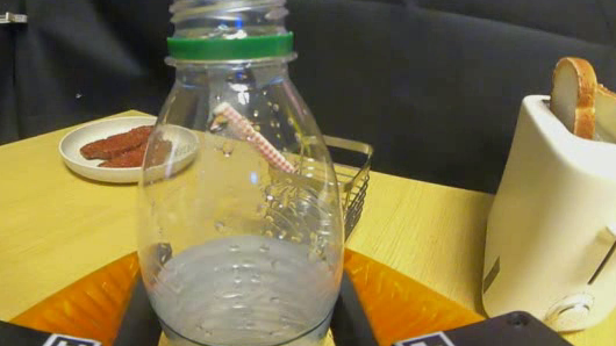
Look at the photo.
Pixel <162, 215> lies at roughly 9 cm from the camera.
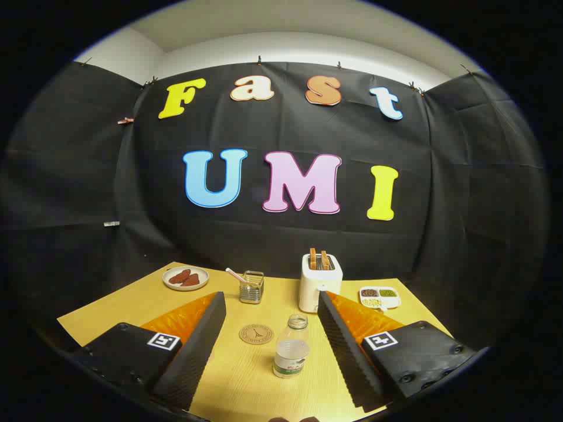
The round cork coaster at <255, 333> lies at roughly 40 cm from the camera.
